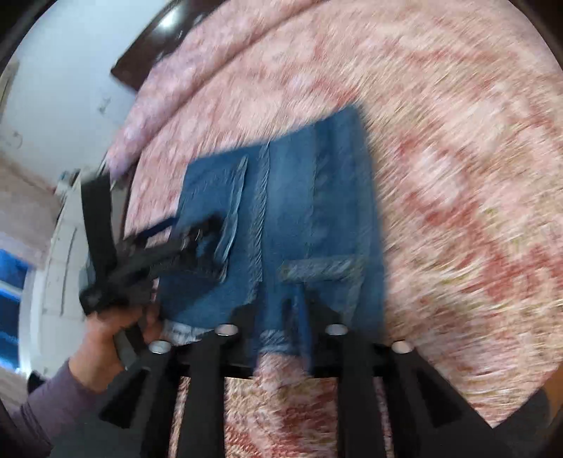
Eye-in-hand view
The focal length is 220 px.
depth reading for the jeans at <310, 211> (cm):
16
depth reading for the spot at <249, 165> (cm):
21
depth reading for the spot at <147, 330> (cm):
18
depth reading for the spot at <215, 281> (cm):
19
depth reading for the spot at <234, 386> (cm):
15
